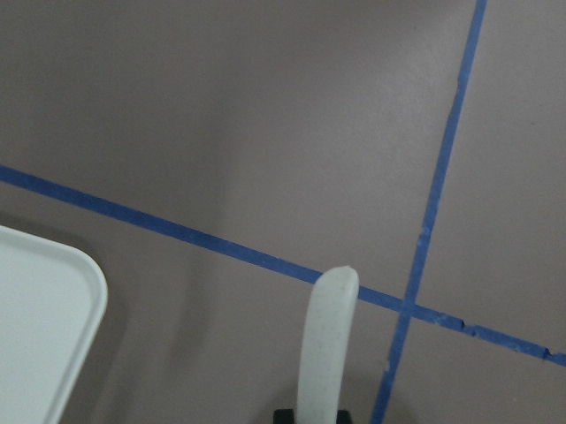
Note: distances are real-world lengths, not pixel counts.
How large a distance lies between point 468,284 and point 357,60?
0.643 ft

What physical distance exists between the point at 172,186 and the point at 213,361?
4.74 inches

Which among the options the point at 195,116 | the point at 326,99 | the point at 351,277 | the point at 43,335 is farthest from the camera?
the point at 326,99

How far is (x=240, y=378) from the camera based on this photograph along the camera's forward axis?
0.273 m

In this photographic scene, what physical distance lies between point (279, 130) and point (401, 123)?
10.0cm

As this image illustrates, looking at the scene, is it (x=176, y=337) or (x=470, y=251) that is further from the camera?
(x=470, y=251)

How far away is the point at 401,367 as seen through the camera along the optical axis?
0.975 ft

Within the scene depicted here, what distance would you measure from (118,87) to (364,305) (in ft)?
0.759

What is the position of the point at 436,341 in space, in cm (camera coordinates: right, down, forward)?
(11.4, 9.5, 30.6)

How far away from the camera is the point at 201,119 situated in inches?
11.53

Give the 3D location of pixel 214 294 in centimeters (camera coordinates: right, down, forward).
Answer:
(-4.6, 5.4, 27.7)

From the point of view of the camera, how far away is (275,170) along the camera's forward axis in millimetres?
299

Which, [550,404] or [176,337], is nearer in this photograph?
[176,337]

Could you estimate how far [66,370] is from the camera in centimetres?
24.9

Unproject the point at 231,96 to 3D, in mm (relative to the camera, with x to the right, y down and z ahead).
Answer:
(-38, -86, 300)

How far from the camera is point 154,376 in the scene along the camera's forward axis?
0.262 m

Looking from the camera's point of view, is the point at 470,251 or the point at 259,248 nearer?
the point at 259,248

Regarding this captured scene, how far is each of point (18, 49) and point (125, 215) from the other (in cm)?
13.3

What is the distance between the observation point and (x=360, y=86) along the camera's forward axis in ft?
1.061

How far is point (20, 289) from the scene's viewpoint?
25.1 centimetres

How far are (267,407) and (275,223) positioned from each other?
12.4cm

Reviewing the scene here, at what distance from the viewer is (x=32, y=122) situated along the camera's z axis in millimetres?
269

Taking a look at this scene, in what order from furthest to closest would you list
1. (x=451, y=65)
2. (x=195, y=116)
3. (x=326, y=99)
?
(x=451, y=65) > (x=326, y=99) > (x=195, y=116)
